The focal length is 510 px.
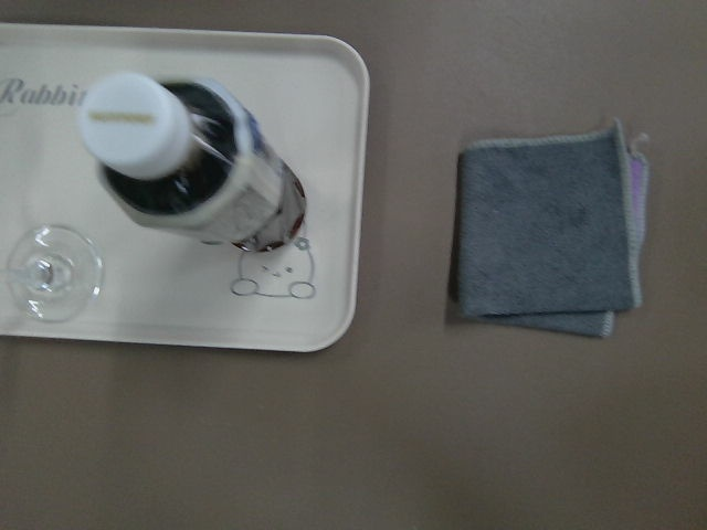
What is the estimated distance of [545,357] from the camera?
362 mm

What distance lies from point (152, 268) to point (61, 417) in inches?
4.95

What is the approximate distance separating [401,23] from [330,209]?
0.468 ft

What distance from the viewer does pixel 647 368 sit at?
360 millimetres

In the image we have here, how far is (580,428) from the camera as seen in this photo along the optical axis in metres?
0.361

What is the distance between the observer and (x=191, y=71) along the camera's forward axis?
36.7 cm

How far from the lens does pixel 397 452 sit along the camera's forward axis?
36.2 centimetres

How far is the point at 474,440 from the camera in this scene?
0.362m

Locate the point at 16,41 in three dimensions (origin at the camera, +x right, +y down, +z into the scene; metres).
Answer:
(-0.246, -0.161, 0.369)

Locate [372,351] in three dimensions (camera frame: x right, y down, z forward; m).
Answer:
(0.013, 0.063, 0.364)

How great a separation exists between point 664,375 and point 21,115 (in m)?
0.497

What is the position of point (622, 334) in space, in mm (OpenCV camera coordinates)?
(189, 50, 361)

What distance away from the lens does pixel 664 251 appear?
1.183ft

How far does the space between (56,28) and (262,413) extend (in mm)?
314

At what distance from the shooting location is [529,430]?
36.1 cm

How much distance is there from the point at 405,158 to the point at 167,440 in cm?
26.4

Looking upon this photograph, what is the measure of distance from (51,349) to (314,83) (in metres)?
0.269

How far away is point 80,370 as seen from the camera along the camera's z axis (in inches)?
14.41
